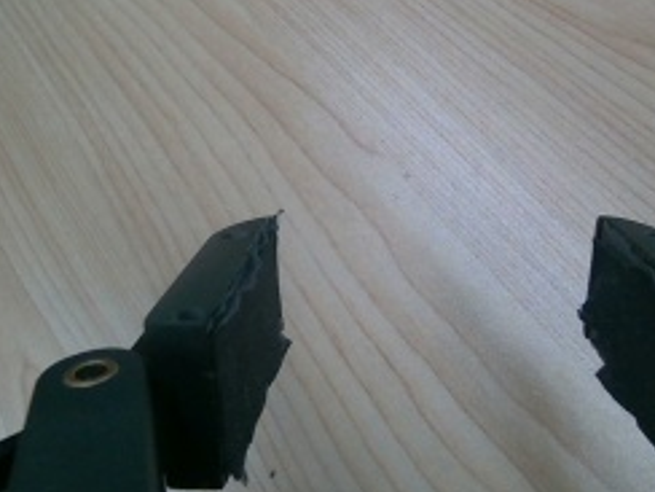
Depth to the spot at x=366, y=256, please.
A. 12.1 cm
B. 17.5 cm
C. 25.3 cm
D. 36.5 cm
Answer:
B
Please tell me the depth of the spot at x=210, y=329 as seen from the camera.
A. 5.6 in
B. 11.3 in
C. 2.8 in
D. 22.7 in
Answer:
C
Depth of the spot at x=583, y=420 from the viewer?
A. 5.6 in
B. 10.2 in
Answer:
A
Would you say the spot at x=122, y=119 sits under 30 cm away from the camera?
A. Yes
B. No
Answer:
A
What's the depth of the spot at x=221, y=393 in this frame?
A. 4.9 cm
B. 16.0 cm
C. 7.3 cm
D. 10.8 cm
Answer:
C
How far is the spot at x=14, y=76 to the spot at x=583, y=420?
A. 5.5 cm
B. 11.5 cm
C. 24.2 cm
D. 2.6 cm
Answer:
C
